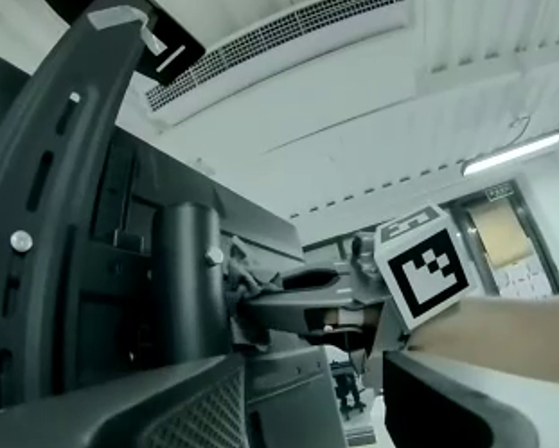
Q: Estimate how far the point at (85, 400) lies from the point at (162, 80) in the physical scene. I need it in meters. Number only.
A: 0.50
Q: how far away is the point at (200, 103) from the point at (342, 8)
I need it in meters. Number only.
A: 0.87
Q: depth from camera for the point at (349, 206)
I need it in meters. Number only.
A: 3.48
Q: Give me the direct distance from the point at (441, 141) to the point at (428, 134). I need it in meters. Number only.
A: 0.25
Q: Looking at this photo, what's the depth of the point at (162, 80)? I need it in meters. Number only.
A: 0.42
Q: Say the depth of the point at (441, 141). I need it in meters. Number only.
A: 2.48
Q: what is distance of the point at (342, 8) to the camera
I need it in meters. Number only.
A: 1.01
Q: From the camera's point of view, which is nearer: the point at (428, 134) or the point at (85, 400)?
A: point at (85, 400)
